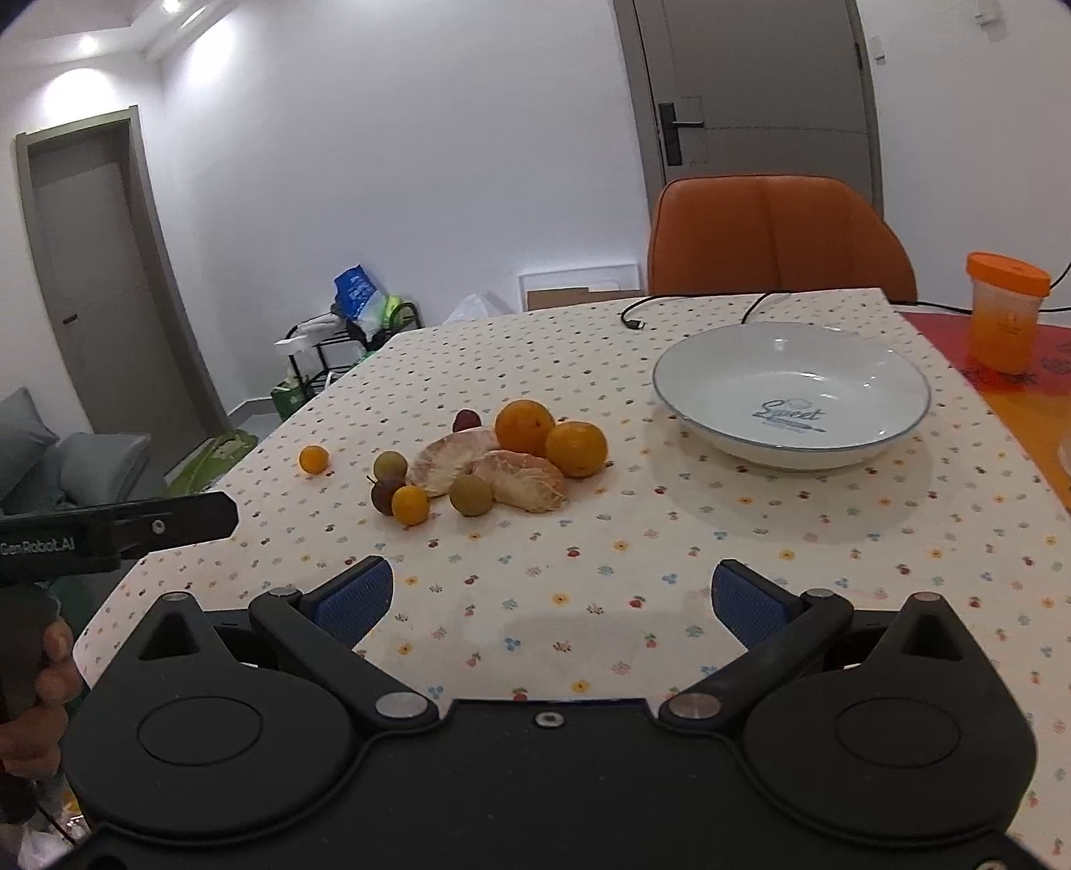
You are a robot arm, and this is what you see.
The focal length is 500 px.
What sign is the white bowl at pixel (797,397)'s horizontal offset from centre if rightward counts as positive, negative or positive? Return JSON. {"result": "positive"}
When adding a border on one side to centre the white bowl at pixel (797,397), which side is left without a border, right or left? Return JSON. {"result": "left"}
